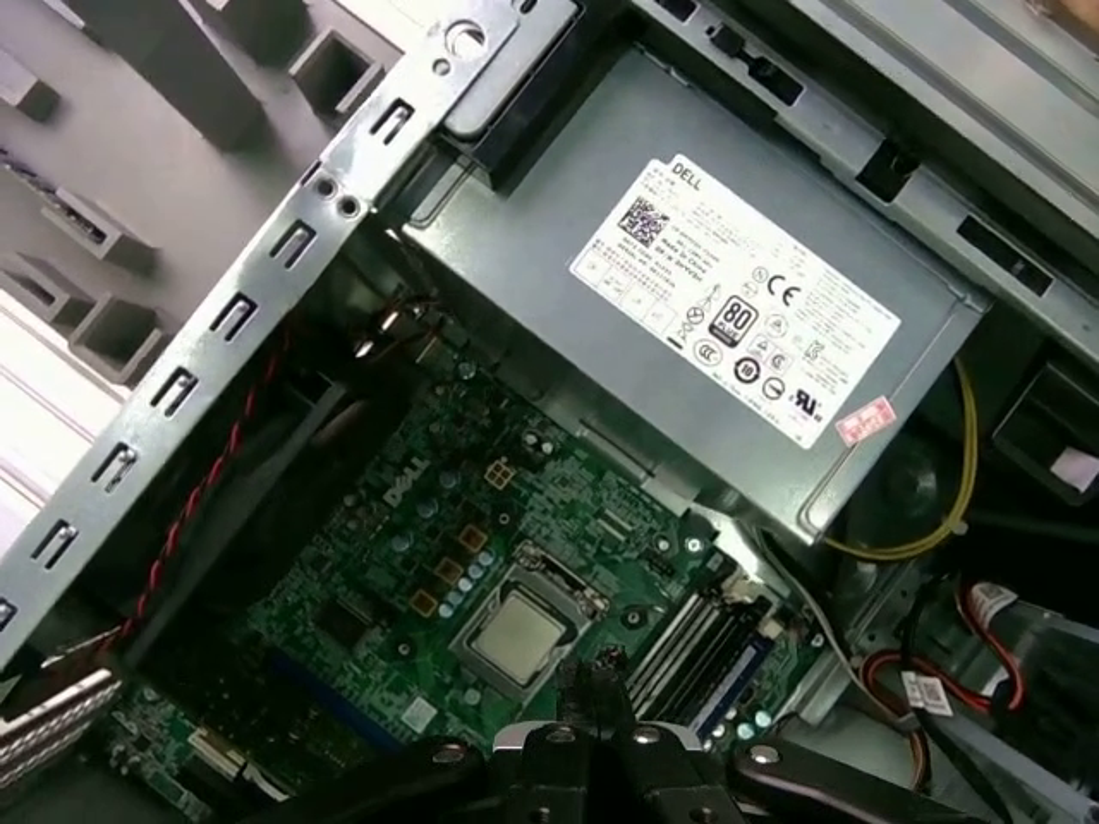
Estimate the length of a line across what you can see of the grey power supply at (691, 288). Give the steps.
Real size ≈ 11.5 cm
Opposite edges: (532, 170), (889, 435)
Size in pixels = √((889 − 532)² + (435 − 170)²) = 445 px
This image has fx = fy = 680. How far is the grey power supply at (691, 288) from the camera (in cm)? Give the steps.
Distance = focal length × real size / size in pixels = 680 × 11.5 / 445 = 17.6 cm
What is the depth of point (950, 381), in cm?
26.7
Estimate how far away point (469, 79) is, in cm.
16.3
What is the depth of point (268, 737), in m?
0.251
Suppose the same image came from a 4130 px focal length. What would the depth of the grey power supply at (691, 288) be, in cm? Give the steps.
Distance = focal length × real size / size in pixels = 4130 × 11.5 / 445 = 106.7 cm
